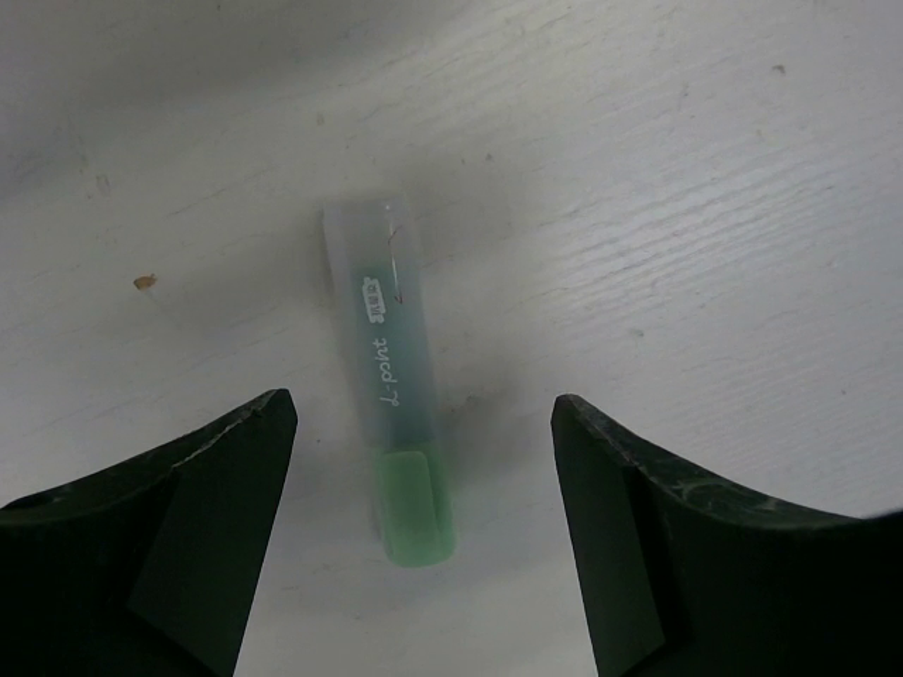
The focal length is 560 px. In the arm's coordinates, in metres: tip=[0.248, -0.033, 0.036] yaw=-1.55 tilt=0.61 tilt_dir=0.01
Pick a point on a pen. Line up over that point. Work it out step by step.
Pen: pixel (384, 370)
Going straight down, the gripper lands at: (422, 388)
Error right in the picture ≈ -0.011 m
Error up in the picture ≈ 0.006 m
Picture right, in the arm's axes = (cos(yaw), sin(yaw)) = (cos(-1.55), sin(-1.55)) = (0.021, -1.000)
Picture up, in the arm's axes = (-sin(yaw), cos(yaw)) = (1.000, 0.021)
Move = error right · picture right + error up · picture up = -0.011 · (0.021, -1.000) + 0.006 · (1.000, 0.021) = (0.006, 0.011) m
Goal = tip + move = (0.248, -0.033) + (0.006, 0.011) = (0.254, -0.022) m
Length of the move = √(0.006² + 0.011²) = 0.013 m
Lined up before moving (within 0.02 m)? 0.013 < 0.02, so yes
